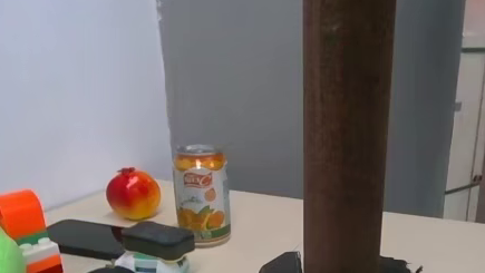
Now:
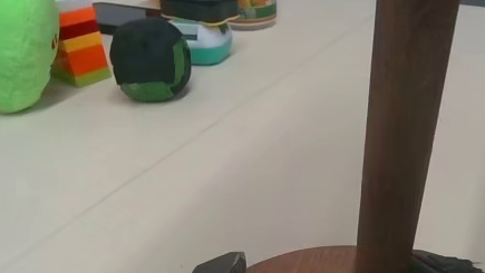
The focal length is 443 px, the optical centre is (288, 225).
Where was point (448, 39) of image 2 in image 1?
on the gripper
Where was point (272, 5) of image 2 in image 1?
[226, 226]
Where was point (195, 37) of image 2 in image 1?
[154, 270]
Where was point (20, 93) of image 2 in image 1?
out of view
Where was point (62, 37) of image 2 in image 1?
out of view
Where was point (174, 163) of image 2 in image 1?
out of view
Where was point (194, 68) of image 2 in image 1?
out of view
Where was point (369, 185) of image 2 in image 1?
on the gripper
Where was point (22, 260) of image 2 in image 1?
out of view
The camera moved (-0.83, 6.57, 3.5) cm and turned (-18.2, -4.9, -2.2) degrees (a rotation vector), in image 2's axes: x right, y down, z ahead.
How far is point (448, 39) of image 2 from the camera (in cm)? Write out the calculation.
Same point in image 1: it moves with the camera, so can't triangulate
Depth by eye ≈ 7.0 cm
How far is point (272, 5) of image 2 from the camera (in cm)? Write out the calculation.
Same point in image 1: (226, 226)
Lens distortion: small
With the camera's turn undone = (226, 226) rotated by (18.2, 4.9, 2.2) degrees = (265, 79)
Parallax in y = 79 − 5 = 74 px
Pixels from centre = 79 − 225 = -146 px
Depth = (focal length × move down − pixels from centre × move ahead) ÷ parallax = (443 × 6.57 − (-146) × 3.5) ÷ 74 = (2910.51 − (-511)) ÷ 74 = 3421.51 ÷ 74 = 46.2 cm
